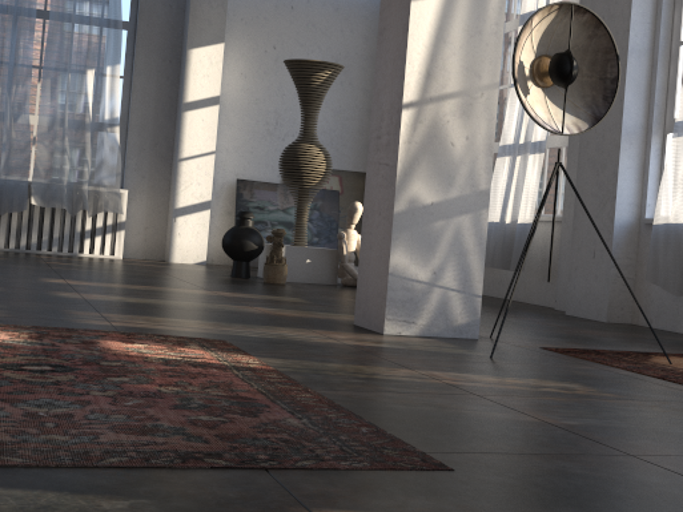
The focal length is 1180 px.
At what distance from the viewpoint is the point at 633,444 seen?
3467mm

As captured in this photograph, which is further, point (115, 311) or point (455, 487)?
point (115, 311)

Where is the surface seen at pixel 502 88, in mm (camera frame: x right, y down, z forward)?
(1768, -1842, 12826)

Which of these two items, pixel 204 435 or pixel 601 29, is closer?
pixel 204 435

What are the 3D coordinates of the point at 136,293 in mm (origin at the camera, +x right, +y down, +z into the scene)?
(-1463, 265, 8560)

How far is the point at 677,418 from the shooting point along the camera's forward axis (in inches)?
162

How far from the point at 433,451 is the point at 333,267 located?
9160 millimetres

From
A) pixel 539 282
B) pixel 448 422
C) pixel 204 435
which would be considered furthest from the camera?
pixel 539 282

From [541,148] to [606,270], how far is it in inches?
79.8

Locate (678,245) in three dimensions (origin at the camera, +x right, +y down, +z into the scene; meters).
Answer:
(2.50, -0.08, 8.63)

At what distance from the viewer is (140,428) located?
3126 millimetres

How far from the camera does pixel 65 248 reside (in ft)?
47.7

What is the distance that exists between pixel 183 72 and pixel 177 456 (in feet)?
41.3

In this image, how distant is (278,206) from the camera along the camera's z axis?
1546 centimetres

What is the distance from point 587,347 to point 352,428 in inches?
147

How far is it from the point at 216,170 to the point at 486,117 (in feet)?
29.2

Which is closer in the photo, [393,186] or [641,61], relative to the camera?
[393,186]

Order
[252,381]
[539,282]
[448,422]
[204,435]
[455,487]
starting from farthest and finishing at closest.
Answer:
[539,282], [252,381], [448,422], [204,435], [455,487]

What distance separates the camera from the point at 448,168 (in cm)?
675

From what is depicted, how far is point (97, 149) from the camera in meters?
14.4

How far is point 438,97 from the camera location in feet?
22.0

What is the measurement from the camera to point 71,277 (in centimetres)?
993

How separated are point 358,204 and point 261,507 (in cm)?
983
